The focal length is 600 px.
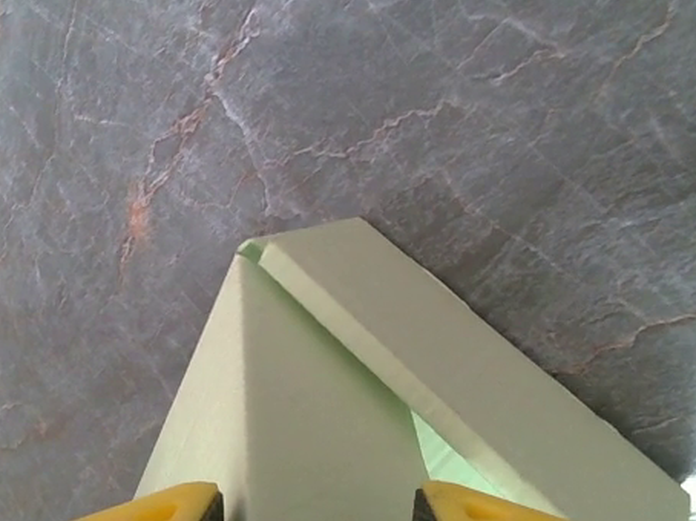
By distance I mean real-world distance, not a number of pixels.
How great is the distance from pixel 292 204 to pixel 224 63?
0.045 metres

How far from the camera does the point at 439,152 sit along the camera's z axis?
0.146 m

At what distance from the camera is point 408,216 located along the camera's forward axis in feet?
0.508

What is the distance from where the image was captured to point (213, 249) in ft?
0.642

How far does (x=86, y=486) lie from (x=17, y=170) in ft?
0.524

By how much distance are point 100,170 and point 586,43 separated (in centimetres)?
16.7

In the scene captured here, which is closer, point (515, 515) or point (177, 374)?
point (515, 515)

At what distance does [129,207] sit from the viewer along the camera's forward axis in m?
0.213

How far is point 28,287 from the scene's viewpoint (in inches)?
10.58

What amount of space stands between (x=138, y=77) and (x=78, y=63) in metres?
0.031

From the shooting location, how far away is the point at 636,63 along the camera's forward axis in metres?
0.120

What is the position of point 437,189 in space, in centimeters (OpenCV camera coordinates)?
(2.2, -1.7, 14.9)

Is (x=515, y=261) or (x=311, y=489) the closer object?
(x=311, y=489)

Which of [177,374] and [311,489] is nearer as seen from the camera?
[311,489]

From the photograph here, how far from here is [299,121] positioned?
16.4 centimetres

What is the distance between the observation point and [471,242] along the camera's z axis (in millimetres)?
148

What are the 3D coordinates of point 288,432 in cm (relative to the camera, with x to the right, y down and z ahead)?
(-1.0, 2.9, 10.0)

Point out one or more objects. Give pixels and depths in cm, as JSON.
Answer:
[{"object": "table", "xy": [51, 104], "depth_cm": 22.2}, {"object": "paper box", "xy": [299, 411], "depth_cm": 10.5}]
